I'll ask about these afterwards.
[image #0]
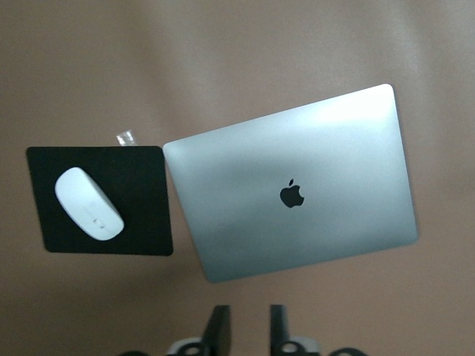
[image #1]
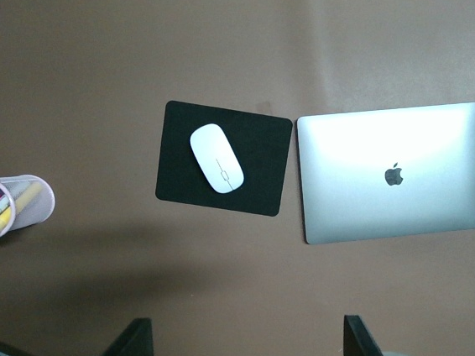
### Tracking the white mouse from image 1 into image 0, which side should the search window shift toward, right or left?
left

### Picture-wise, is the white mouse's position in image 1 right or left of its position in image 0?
right

